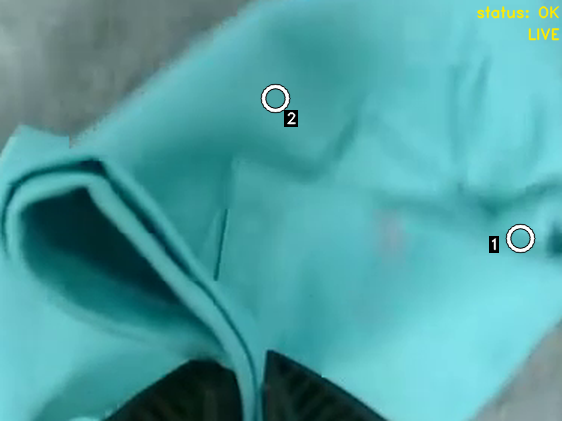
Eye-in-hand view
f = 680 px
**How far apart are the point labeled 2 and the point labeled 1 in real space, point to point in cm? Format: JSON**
{"answer_cm": 7.0}

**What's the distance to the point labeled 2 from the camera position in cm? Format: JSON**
{"answer_cm": 17.2}

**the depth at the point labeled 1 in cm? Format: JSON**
{"answer_cm": 16.9}

